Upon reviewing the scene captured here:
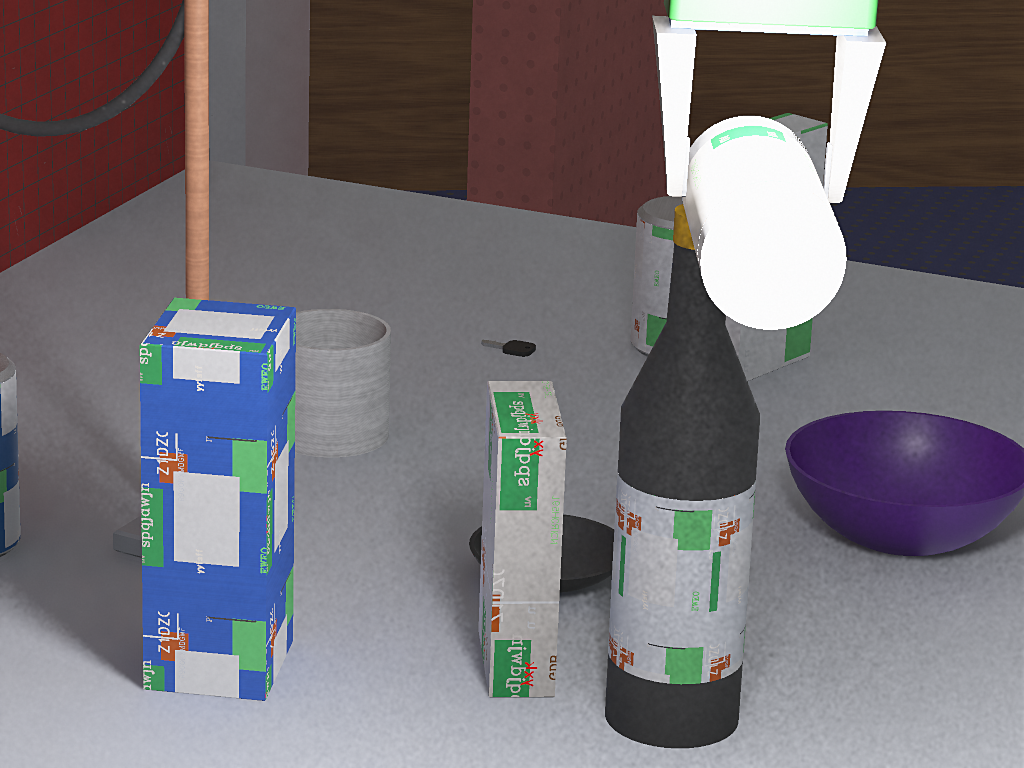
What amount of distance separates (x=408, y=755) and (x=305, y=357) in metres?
0.435

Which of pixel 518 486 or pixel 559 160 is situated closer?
pixel 518 486

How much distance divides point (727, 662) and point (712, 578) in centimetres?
5.7

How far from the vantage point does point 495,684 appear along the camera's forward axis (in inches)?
66.28

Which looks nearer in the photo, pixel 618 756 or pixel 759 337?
pixel 618 756

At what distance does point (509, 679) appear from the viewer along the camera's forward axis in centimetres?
168.3

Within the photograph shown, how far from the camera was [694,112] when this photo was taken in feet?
18.259

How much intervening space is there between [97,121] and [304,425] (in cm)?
29.3

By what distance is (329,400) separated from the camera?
78.45 inches

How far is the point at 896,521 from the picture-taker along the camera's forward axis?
184.0 cm

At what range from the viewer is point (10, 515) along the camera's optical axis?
1.833m

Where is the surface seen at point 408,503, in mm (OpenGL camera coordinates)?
(-68, -79, -1940)

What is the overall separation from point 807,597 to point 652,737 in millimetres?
226

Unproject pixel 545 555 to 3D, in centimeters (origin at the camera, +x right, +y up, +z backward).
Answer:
(1.9, -9.6, -165.6)

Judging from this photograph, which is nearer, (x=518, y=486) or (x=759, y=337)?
(x=518, y=486)

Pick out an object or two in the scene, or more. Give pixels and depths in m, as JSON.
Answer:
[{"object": "bottle", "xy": [762, 224], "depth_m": 1.273}, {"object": "key", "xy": [512, 347], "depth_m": 2.208}]

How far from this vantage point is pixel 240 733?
163.7 centimetres

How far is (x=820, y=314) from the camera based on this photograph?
7.584ft
